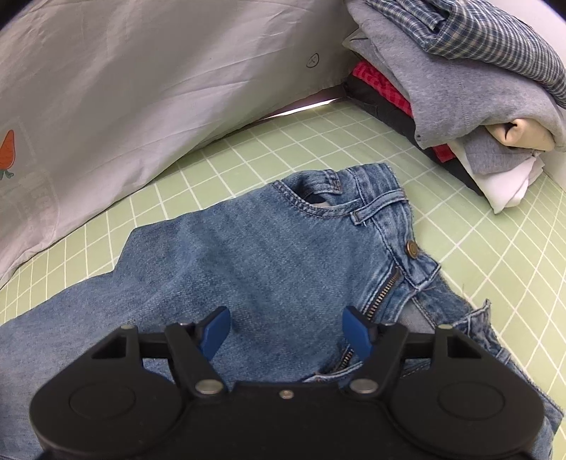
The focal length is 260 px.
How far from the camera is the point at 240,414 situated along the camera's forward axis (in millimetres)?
47

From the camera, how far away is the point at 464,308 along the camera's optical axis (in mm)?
166

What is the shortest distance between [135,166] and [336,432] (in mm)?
334

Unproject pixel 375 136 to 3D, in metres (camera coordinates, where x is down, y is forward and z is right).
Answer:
(-0.154, 0.336, 0.121)

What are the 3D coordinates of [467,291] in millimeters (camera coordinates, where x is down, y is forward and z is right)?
(40, 193, 158)

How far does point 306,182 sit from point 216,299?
0.124 metres

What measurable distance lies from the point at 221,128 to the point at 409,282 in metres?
0.277

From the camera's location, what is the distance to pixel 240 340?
16.1 cm

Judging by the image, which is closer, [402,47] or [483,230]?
[402,47]

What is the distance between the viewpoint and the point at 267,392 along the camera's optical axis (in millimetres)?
54

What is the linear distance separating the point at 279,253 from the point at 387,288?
83 mm

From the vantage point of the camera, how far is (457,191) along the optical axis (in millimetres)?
267

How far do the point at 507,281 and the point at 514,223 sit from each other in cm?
9.6

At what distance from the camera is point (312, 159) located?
304 mm

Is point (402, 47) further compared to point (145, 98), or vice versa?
point (145, 98)

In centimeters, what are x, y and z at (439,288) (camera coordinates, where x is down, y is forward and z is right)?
(3.4, 18.6, 12.0)

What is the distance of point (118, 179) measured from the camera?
0.271m

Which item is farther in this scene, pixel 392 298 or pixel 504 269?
pixel 504 269

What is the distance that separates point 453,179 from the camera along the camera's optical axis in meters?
0.280

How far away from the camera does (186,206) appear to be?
10.57 inches

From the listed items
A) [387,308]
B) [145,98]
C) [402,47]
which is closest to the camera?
[387,308]

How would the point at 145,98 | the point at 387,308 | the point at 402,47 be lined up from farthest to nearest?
the point at 145,98, the point at 402,47, the point at 387,308

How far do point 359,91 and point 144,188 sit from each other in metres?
0.335
